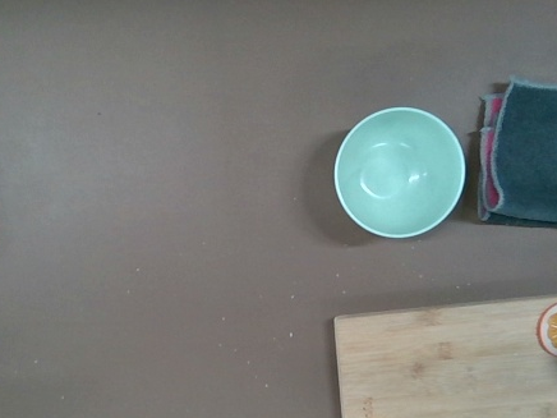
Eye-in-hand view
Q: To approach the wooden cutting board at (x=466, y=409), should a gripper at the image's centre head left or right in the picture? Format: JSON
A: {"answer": "right"}
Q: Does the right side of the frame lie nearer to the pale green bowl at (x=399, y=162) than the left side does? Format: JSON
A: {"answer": "yes"}
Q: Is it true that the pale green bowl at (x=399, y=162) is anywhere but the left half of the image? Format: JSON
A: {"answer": "yes"}
